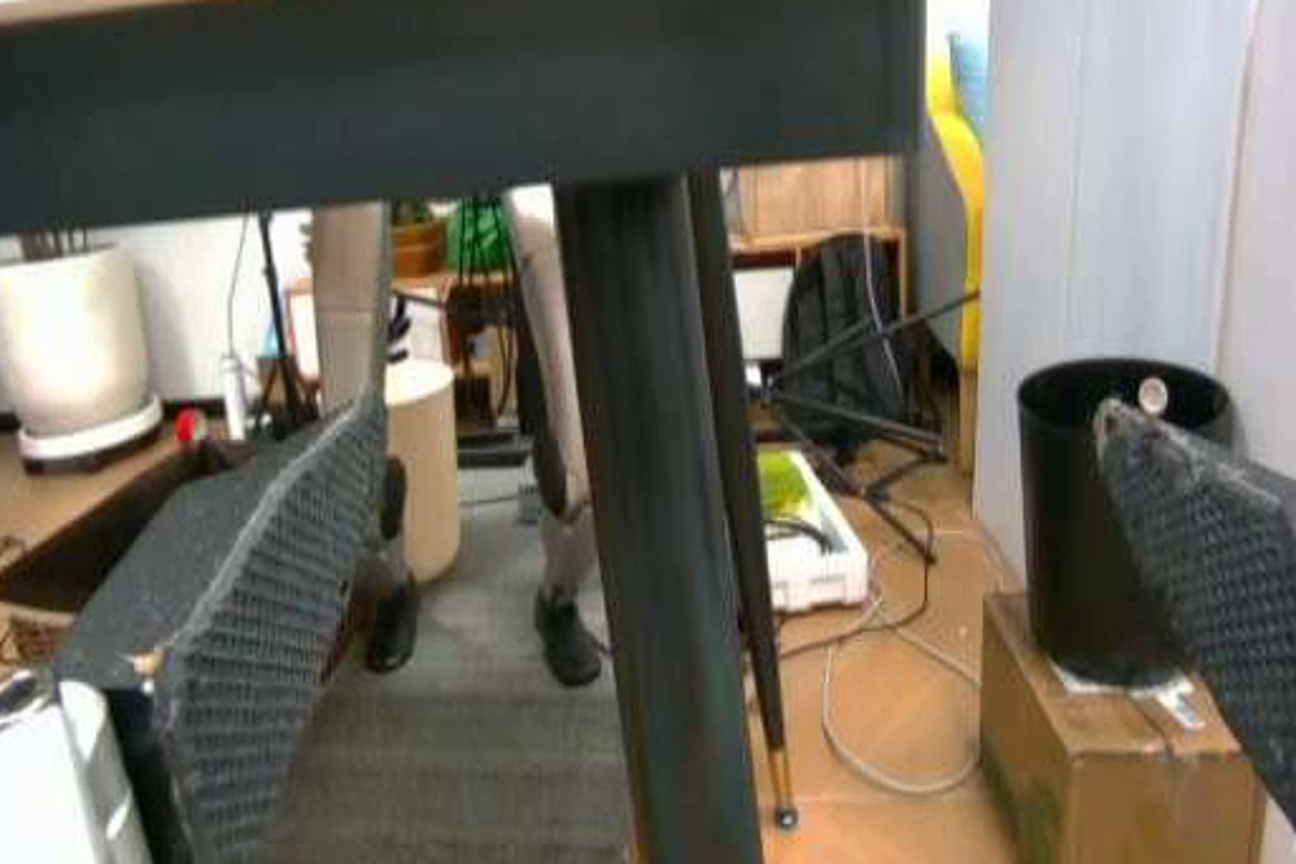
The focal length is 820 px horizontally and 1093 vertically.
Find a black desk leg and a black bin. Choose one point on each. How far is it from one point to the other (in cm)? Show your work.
Black desk leg: pixel (622, 233), depth ≈ 26.9 cm
Black bin: pixel (1095, 615), depth ≈ 92.8 cm
Difference in the image plane ≈ 56.3 cm
Depth difference = 92.8 - 26.9 = 65.9 cm
Total distance = √(difference in the image plane² + depth difference²) = √(56.3² + 65.9²) = 86.7 cm
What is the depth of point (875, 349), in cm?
211.4
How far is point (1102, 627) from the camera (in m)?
0.928
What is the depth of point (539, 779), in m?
1.042
